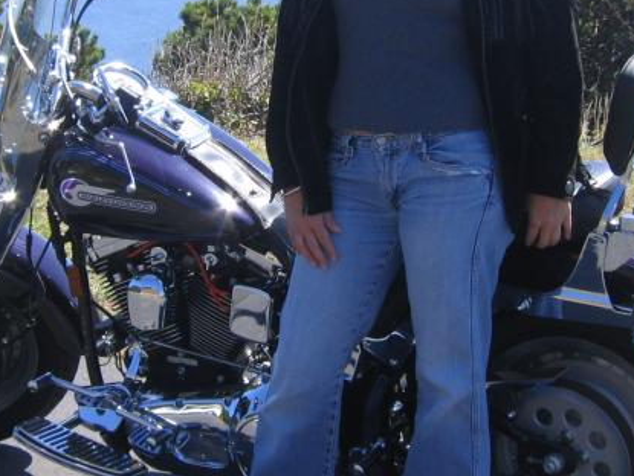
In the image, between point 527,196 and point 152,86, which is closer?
point 527,196

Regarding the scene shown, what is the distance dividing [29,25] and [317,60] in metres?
0.92

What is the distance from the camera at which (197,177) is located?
150 inches

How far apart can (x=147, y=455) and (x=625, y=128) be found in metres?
1.47

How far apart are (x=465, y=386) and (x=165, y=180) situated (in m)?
0.96

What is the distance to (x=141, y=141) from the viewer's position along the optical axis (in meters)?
3.87

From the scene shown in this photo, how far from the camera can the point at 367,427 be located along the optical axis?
3667 mm

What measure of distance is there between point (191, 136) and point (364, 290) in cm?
75

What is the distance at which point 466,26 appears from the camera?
325cm

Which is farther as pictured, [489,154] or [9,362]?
[9,362]

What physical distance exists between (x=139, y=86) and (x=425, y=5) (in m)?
1.04

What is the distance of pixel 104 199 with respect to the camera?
3838mm

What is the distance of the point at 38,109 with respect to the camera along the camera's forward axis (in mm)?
3910

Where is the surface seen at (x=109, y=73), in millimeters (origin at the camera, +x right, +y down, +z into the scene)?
(-564, -445, 3995)

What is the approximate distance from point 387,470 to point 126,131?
110 cm

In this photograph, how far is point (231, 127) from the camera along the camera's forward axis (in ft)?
44.1

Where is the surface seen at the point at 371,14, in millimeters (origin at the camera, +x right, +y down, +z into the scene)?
(124, -502, 3304)

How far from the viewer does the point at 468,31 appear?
325 cm

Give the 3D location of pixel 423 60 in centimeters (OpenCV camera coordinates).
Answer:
(24, -40, 330)

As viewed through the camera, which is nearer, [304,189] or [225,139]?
[304,189]

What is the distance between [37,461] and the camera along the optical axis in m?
4.49
